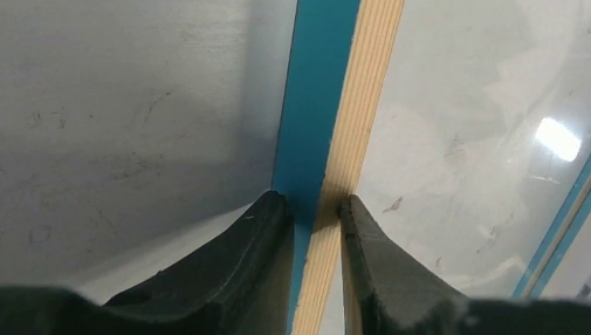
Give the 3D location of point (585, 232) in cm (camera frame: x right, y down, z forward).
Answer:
(33.1, 7.4, 55.7)

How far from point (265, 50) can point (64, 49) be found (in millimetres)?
46

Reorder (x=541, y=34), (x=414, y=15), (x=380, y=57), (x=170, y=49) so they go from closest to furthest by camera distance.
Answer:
(x=170, y=49) → (x=380, y=57) → (x=414, y=15) → (x=541, y=34)

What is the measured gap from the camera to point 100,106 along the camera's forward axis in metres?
0.11

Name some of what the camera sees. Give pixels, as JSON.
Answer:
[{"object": "clear pane", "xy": [492, 68]}]

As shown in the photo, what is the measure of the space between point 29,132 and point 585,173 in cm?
42.2

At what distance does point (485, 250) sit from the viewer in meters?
0.34

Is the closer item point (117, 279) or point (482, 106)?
point (117, 279)

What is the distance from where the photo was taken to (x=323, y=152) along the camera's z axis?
0.14 m

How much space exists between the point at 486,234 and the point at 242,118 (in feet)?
0.80

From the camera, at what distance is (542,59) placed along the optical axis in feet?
0.75

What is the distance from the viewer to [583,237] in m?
0.56

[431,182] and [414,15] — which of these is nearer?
[414,15]

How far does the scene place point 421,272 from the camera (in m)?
0.09

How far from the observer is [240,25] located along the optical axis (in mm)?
115

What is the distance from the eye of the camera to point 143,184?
0.12 meters

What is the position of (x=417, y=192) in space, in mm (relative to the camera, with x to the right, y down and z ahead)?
(54, 11, 222)

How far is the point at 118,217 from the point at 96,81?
0.04 metres
